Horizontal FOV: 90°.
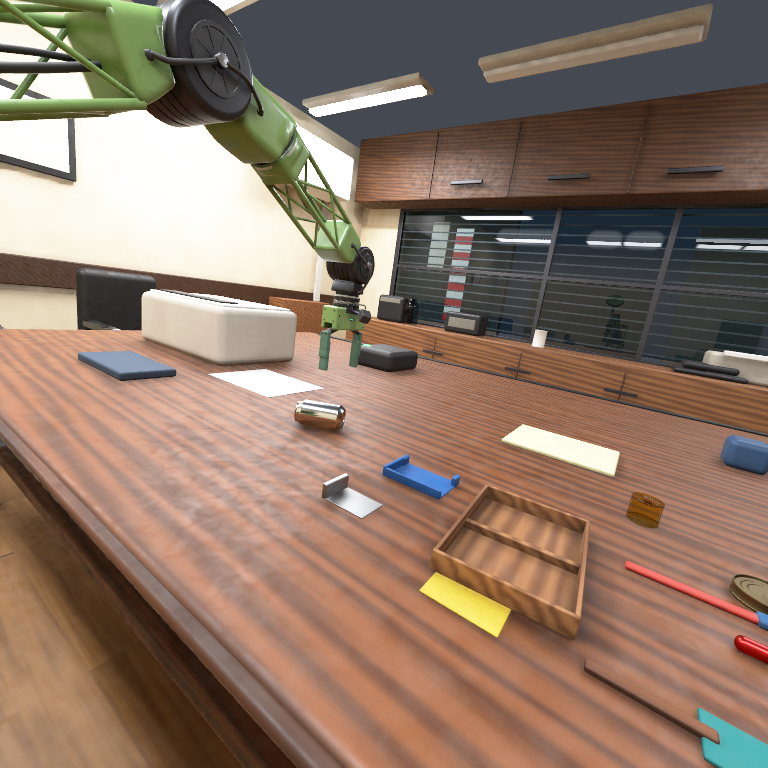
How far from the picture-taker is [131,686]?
1.02 meters

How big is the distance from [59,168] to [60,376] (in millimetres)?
2495

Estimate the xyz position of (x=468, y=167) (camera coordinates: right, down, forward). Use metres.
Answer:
(0.892, -2.284, 4.030)

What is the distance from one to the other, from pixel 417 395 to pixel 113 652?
123.1 centimetres

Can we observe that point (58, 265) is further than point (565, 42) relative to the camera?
Yes

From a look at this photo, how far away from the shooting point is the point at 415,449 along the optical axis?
3.062 ft

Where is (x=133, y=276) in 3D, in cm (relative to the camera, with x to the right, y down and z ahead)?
(-173.8, -74.6, 265.1)

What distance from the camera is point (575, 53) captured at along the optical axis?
2.58m

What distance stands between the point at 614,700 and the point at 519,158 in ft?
14.26

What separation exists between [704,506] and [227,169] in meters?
4.24

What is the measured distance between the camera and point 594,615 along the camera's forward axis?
1.557ft

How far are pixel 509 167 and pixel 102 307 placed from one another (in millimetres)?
3745

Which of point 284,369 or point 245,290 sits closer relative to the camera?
point 284,369

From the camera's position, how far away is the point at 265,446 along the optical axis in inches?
32.71

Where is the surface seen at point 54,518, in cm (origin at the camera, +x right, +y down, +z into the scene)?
(-105.1, 42.9, 121.8)

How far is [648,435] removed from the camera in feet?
4.50

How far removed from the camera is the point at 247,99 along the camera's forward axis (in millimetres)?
526

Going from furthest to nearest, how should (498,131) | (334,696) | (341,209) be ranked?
(498,131), (341,209), (334,696)

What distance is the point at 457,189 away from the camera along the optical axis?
13.523 feet

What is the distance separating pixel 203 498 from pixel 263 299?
13.028 feet

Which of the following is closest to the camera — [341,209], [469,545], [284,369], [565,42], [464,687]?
[464,687]

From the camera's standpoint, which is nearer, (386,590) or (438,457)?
(386,590)

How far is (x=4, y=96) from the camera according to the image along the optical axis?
7.759ft
